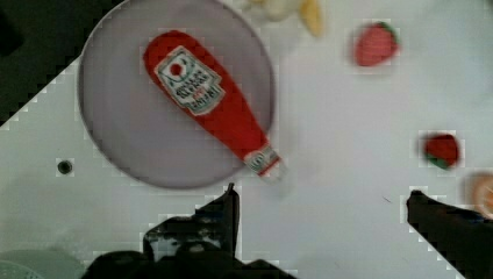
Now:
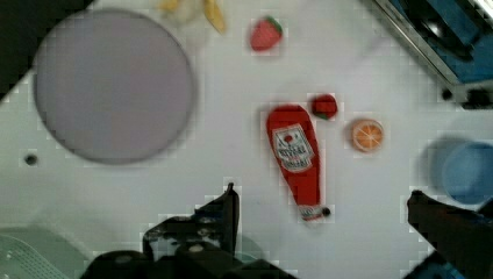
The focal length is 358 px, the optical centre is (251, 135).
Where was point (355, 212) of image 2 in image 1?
[282, 215]
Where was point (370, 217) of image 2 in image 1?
[300, 224]
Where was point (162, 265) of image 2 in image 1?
on the gripper
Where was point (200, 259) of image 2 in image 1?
on the gripper
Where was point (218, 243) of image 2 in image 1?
on the gripper
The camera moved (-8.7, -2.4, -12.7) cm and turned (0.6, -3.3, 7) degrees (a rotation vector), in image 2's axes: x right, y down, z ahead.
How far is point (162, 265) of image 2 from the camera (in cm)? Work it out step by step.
In image 1: it moves with the camera, so can't triangulate
Estimated depth ~ 10.2 cm
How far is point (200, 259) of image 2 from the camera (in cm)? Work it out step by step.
In image 1: it moves with the camera, so can't triangulate
Estimated depth ~ 9.6 cm
